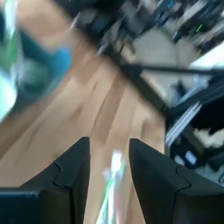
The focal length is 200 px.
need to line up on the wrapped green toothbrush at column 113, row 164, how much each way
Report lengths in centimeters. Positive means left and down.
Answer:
[-3.4, 17.0]
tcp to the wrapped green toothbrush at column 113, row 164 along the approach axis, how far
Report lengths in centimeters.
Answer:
23.6
